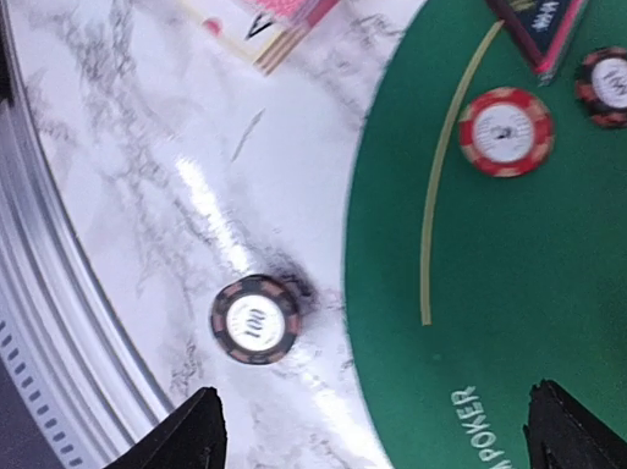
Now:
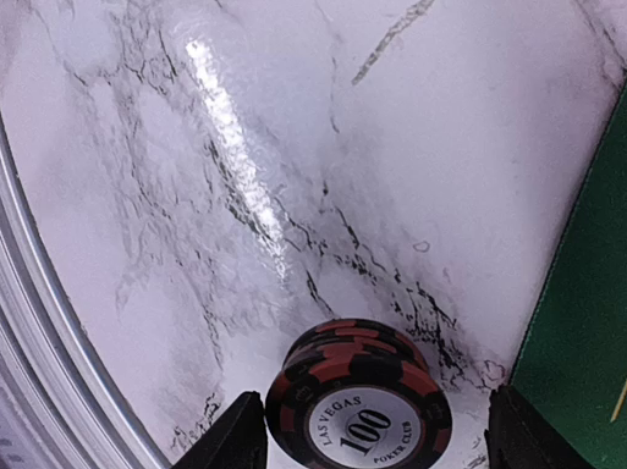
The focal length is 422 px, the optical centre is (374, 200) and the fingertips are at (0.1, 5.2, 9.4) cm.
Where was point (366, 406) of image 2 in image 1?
[252, 306]
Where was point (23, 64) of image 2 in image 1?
[75, 174]
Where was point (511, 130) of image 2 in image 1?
[308, 164]
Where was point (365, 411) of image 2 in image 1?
[252, 310]
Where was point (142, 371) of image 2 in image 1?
[152, 336]
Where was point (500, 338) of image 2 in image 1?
[331, 274]
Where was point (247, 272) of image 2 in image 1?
[200, 260]
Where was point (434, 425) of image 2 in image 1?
[284, 313]
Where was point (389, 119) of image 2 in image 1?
[250, 173]
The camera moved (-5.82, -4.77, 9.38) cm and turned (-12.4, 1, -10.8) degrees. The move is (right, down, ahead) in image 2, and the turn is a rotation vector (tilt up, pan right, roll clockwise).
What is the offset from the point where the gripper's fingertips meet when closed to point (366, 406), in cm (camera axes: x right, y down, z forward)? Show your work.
In image 1: (252, 306)
Lens distortion: noticeable, but triangulation still works here
With the camera's turn undone = (252, 306) rotated by (12.4, -1, 10.8) degrees = (238, 189)
Disparity in y = 189 - 406 = -217 px
Pixels from centre = 189 - 200 = -11 px
Depth = (focal length * move down - pixels from centre * move ahead) / disparity = (422 * (-4.77) - (-11) * 9.38) / (-217) = (-2012.94 - (-103.18)) / (-217) = -1909.76 / (-217) = 8.8 cm
Right of the camera ~ -0.2 cm
Down from the camera ~ 4.7 cm
Offset = (right, down, depth) - fingertips = (-0.2, 4.7, 8.8) - (0.1, 5.2, 9.4) = (-0.3, -0.5, -0.6) cm
Would the fingertips close on that exact spot? yes
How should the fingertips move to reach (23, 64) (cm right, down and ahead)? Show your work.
In image 1: (75, 174)
Lens distortion: too large to triangulate
Estimated depth ~ 9.5 cm
Right of the camera ~ -11.0 cm
Down from the camera ~ -4.3 cm
Offset = (right, down, depth) - fingertips = (-11.0, -4.3, 9.5) - (0.1, 5.2, 9.4) = (-11.1, -9.5, 0.1) cm
Would the fingertips close on that exact spot? no
